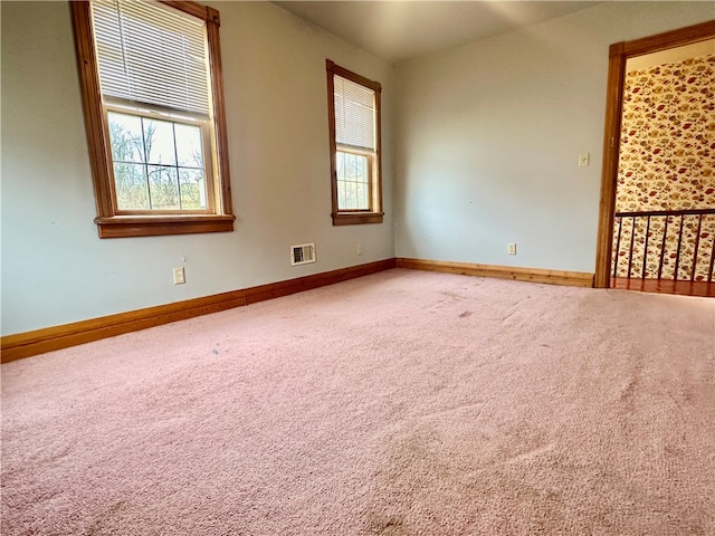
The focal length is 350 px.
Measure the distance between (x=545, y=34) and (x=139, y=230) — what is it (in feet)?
12.5

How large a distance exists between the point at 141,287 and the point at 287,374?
131 centimetres

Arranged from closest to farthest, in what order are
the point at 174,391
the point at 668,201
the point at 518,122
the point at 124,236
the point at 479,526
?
1. the point at 479,526
2. the point at 174,391
3. the point at 124,236
4. the point at 518,122
5. the point at 668,201

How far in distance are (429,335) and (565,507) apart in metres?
1.25

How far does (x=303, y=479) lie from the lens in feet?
3.20

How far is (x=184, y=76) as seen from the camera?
7.85ft

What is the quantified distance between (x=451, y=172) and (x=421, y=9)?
1.57 m

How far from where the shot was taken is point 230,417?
1.29 m

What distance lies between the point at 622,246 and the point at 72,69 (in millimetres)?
6120

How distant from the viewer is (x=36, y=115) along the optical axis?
1.83 metres

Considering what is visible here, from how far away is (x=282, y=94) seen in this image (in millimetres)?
3000

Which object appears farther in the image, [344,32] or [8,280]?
[344,32]

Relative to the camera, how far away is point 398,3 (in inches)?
114

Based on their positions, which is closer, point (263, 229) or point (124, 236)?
point (124, 236)

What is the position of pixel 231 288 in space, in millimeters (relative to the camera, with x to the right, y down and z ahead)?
(-989, 163, 2766)

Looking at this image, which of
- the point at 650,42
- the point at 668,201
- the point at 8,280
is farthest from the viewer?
the point at 668,201

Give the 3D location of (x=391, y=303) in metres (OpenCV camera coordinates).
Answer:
(0.28, 0.29, 2.85)

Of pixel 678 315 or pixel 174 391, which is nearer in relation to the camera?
pixel 174 391

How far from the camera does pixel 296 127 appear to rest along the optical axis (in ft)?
10.3

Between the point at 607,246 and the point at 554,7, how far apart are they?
211 centimetres

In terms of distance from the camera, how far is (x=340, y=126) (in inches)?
143

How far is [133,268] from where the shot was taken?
87.9 inches

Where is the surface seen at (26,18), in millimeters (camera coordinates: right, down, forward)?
(-1675, -1263, 1777)
